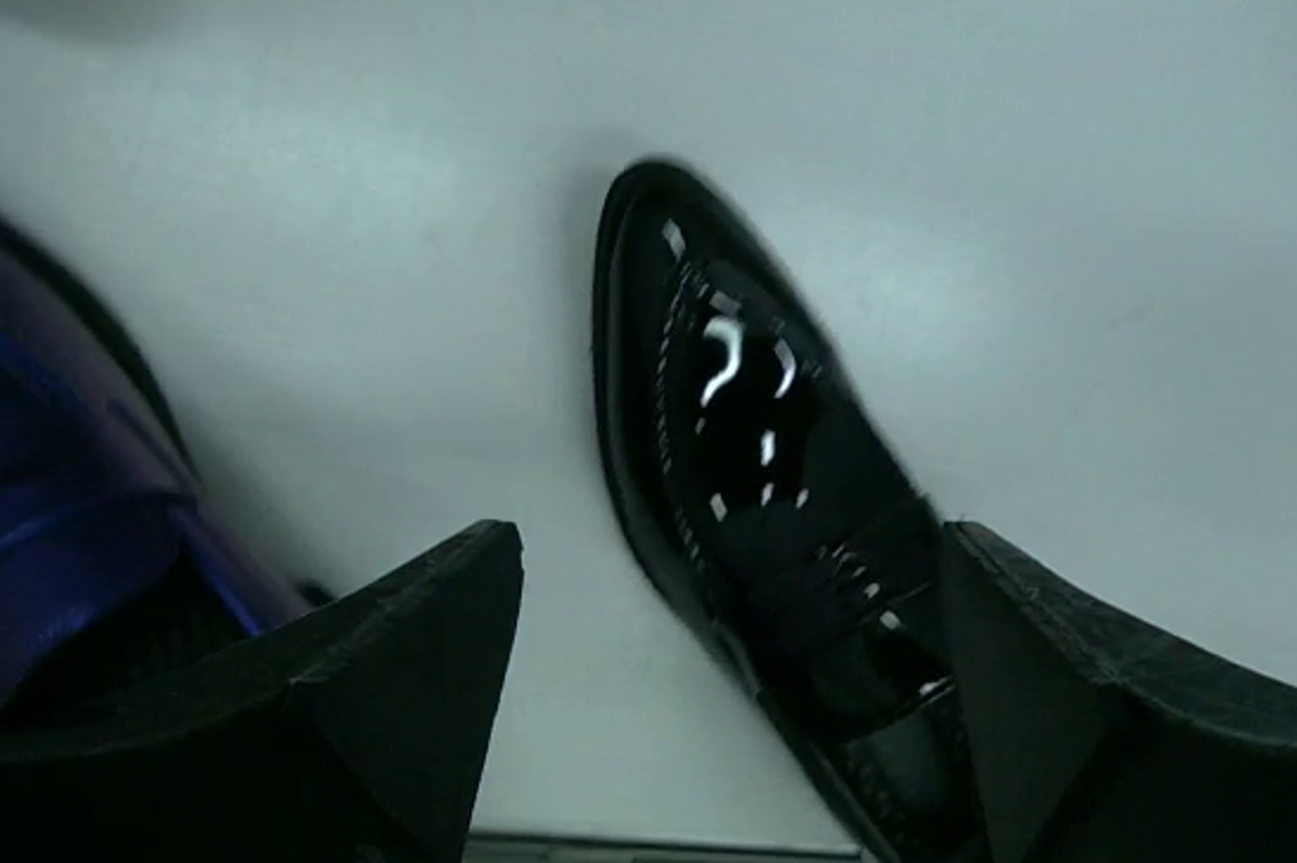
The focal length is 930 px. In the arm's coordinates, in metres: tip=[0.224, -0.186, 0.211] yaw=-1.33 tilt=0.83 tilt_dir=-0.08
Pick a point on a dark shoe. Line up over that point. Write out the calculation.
Dark shoe: at (774, 520)
Where the gripper would land: (568, 426)
Error right in the picture ≈ 0.059 m
Error up in the picture ≈ -0.029 m
Picture right, in the arm's axes = (cos(yaw), sin(yaw)) = (cos(-1.33), sin(-1.33)) = (0.238, -0.971)
Picture up, in the arm's axes = (-sin(yaw), cos(yaw)) = (0.971, 0.238)
Move = error right × picture right + error up × picture up = 0.059 × (0.238, -0.971) + (-0.029) × (0.971, 0.238) = (-0.014, -0.064) m
New position = tip + move = (0.224, -0.186) + (-0.014, -0.064) = (0.210, -0.250) m
Length of the move = √((-0.014)² + (-0.064)²) = 0.066 m
Lined up before the move (within 0.02 m)? 0.066 ≥ 0.02, so no
